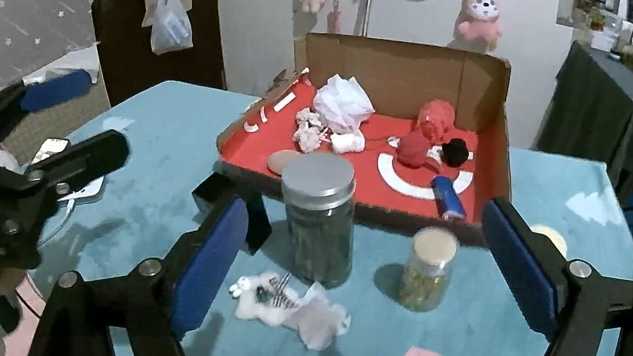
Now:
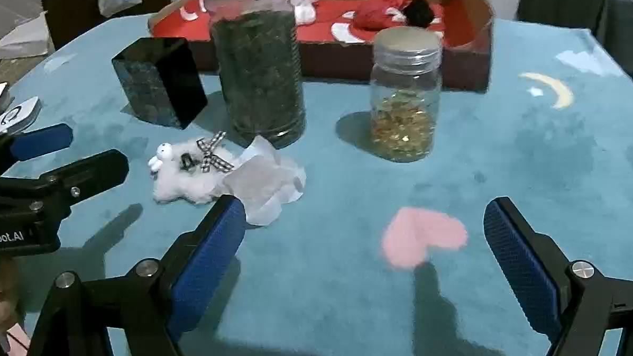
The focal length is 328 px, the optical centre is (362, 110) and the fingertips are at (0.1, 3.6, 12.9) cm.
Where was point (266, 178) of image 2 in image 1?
[323, 320]
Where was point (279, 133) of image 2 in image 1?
[332, 281]
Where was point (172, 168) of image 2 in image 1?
[250, 297]
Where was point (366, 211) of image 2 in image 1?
[387, 347]
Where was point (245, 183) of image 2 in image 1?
[308, 323]
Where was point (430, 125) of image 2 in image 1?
[444, 285]
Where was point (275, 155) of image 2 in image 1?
[328, 299]
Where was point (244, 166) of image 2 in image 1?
[306, 307]
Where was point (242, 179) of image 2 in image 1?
[306, 320]
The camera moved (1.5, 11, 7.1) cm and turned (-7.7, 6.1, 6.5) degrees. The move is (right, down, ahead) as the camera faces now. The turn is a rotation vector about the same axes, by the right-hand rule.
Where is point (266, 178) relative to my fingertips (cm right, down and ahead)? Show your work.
Same point in image 1: (323, 320)
Lens distortion: too large to triangulate
Depth by eye: about 18.2 cm
Right of the camera: about -5.6 cm
Down from the camera: about 3.9 cm
Offset = (right, down, depth) - fingertips = (-5.6, 3.9, 18.2) - (0.1, 3.6, 12.9) = (-5.7, 0.3, 5.3) cm
Would closing now pinch that exact spot? no
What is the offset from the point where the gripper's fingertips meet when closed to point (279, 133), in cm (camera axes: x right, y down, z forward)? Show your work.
Same point in image 1: (332, 281)
Lens distortion: too large to triangulate
Depth by eye: about 21.8 cm
Right of the camera: about -5.7 cm
Down from the camera: about 1.5 cm
Offset = (right, down, depth) - fingertips = (-5.7, 1.5, 21.8) - (0.1, 3.6, 12.9) = (-5.8, -2.1, 8.9) cm
Would closing now pinch that exact spot? no
